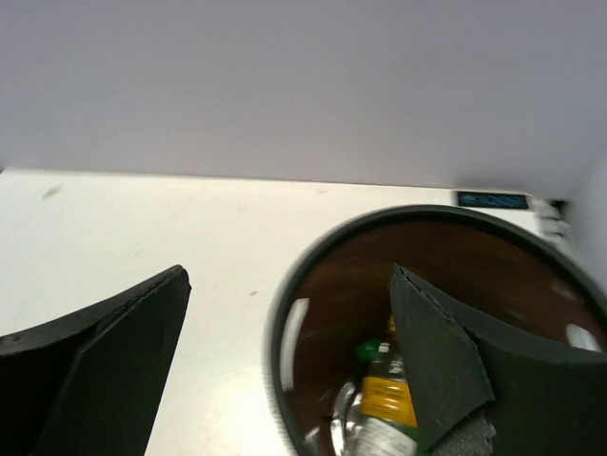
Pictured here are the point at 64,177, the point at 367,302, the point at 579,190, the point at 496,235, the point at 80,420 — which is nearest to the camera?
the point at 80,420

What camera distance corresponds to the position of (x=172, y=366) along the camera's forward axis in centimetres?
46.3

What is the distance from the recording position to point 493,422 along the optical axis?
0.224 feet

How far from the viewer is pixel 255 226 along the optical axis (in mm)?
590

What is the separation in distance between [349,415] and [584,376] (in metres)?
0.371

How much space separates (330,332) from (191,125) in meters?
0.423

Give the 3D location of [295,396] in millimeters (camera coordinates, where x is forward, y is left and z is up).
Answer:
(211, 5, -95)

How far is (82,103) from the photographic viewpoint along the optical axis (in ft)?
1.950

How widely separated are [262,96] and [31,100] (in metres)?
0.396

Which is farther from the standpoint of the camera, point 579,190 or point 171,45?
point 579,190

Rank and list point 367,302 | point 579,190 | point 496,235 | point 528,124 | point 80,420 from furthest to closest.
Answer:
point 579,190 > point 528,124 > point 367,302 > point 496,235 > point 80,420

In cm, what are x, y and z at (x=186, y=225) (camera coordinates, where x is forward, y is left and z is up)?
(60.8, 19.0, 0.4)

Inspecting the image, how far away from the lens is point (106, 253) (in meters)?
0.592

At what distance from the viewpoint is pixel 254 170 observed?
639 mm

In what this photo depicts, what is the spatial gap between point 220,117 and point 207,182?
0.460ft

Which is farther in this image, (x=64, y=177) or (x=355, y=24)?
(x=64, y=177)

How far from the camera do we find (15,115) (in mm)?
642

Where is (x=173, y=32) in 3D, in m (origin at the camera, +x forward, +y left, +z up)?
(0.476, 0.165, 0.249)

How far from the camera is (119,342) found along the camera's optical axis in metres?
0.095

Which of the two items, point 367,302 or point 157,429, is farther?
point 157,429

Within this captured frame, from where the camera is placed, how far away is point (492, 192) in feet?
1.900

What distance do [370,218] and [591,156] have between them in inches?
17.05

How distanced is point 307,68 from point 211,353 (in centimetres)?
38.2
